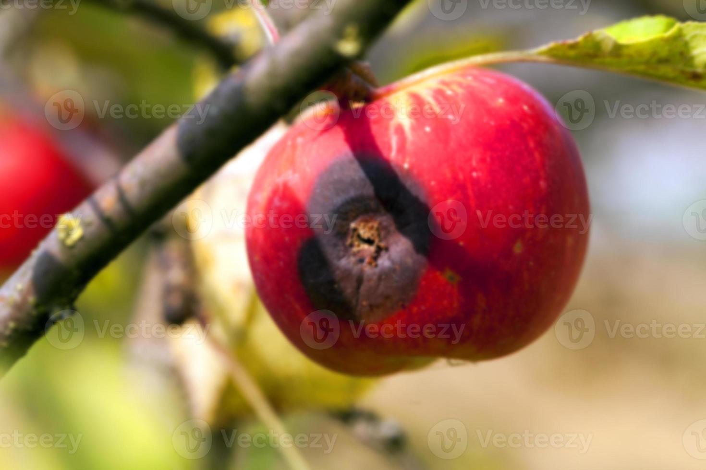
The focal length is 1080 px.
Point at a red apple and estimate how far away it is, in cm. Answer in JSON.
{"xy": [420, 223], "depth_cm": 21.5}
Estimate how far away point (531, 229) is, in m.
0.22
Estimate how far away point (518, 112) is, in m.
0.22
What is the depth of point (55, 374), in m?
0.21
